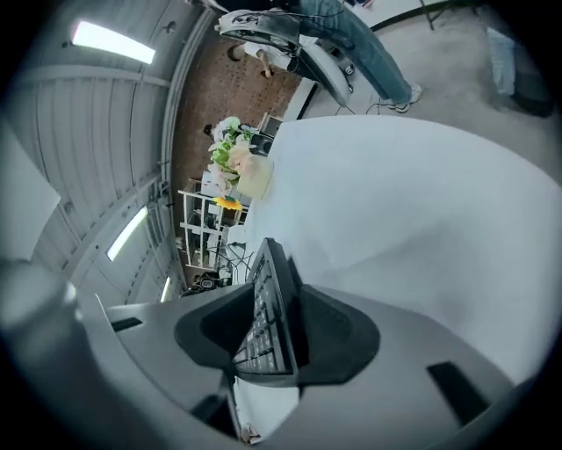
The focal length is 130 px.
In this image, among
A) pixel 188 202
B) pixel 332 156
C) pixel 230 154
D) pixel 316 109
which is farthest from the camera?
pixel 188 202

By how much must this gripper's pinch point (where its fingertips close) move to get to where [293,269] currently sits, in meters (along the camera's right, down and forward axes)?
(0.025, 0.003, 0.043)

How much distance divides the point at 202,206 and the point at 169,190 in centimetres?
125.2

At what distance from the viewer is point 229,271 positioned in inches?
111.24

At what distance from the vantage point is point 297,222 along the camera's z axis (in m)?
0.17

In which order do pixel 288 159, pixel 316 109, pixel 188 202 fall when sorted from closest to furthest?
pixel 288 159 → pixel 316 109 → pixel 188 202

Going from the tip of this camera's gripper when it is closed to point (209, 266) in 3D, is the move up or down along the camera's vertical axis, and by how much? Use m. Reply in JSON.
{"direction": "down", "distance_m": 1.620}

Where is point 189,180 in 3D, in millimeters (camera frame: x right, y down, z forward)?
(-2218, -1035, 2864)

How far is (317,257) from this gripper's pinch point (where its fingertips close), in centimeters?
4.9

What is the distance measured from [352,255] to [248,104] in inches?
125.49

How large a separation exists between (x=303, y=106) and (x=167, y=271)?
677.7cm

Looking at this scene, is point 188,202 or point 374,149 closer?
point 374,149

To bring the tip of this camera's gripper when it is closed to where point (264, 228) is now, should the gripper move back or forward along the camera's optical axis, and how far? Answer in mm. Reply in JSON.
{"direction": "forward", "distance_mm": 181}

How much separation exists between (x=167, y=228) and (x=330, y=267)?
4.72m

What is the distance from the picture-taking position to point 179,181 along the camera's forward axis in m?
2.89

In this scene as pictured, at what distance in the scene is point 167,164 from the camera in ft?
7.66

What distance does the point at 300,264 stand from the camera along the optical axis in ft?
0.46

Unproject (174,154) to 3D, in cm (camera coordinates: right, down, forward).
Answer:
(-243.8, -159.4, 243.2)

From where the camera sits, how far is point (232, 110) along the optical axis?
2.12m

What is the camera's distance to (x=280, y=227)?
211mm

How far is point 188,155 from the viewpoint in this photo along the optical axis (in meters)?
2.53

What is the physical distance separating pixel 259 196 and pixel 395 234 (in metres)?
0.34

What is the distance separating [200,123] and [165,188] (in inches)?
71.88

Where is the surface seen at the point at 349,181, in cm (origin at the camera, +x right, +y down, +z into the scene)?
(6.0, -3.4, 10.0)

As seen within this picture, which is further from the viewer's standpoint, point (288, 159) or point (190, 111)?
point (190, 111)

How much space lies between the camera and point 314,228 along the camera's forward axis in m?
0.13
